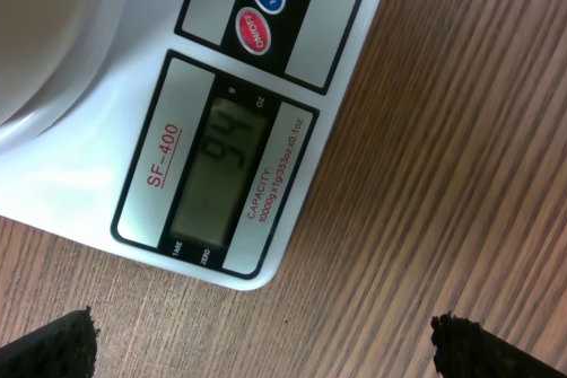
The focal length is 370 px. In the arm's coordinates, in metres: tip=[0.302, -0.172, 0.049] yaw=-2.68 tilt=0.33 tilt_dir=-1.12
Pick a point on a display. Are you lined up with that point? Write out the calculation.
Display: at (224, 158)
Spot straight below the gripper: (271, 278)
Error right in the image ≈ -0.017 m
Error up in the image ≈ 0.044 m
Image right, in the arm's axes = (cos(yaw), sin(yaw)) = (cos(-2.68), sin(-2.68)) = (-0.895, -0.445)
Image up, in the arm's axes = (-sin(yaw), cos(yaw)) = (0.445, -0.895)
Move = error right × image right + error up × image up = -0.017 × (-0.895, -0.445) + 0.044 × (0.445, -0.895) = (0.035, -0.032) m
New position = tip + move = (0.302, -0.172) + (0.035, -0.032) = (0.337, -0.204) m
Length of the move = √(0.035² + (-0.032)²) = 0.047 m
Lined up (within 0.02 m)? 0.047 ≥ 0.02, so no
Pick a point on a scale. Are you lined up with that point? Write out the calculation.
Scale: at (164, 176)
Spot straight below the gripper: (271, 278)
Error right in the image ≈ -0.038 m
Error up in the image ≈ 0.038 m
Image right, in the arm's axes = (cos(yaw), sin(yaw)) = (cos(-2.68), sin(-2.68)) = (-0.895, -0.445)
Image up, in the arm's axes = (-sin(yaw), cos(yaw)) = (0.445, -0.895)
Move = error right × image right + error up × image up = -0.038 × (-0.895, -0.445) + 0.038 × (0.445, -0.895) = (0.051, -0.017) m
New position = tip + move = (0.302, -0.172) + (0.051, -0.017) = (0.353, -0.189) m
Length of the move = √(0.051² + (-0.017)²) = 0.054 m
Lined up (within 0.02 m)? 0.054 ≥ 0.02, so no
